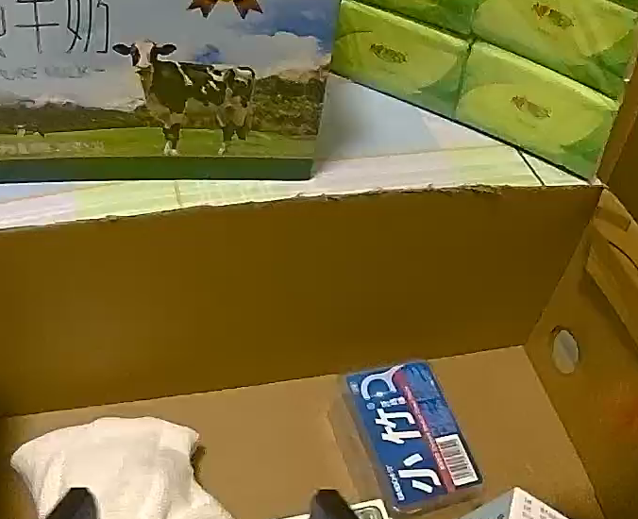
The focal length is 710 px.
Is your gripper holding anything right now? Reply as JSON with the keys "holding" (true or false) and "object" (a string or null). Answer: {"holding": false, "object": null}
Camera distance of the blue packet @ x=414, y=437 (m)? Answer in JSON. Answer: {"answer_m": 0.336}
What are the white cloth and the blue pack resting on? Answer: The bottom of an open cardboard box
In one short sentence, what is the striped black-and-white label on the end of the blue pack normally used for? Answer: It is a barcode, scanned to identify the product at a checkout.
